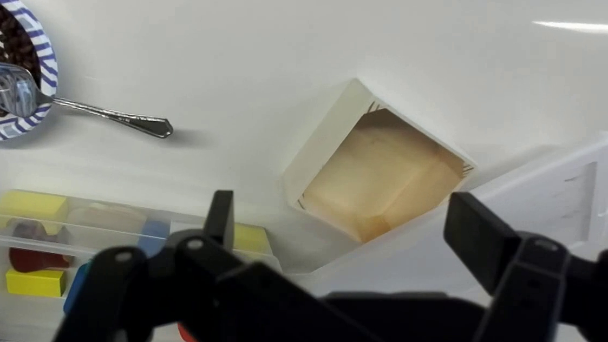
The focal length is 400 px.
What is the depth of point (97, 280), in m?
0.098
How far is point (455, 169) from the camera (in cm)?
39.1
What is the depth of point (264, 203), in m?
0.447
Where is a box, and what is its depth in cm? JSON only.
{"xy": [376, 168], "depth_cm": 43.6}
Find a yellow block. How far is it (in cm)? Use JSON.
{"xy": [41, 283], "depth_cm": 44.9}
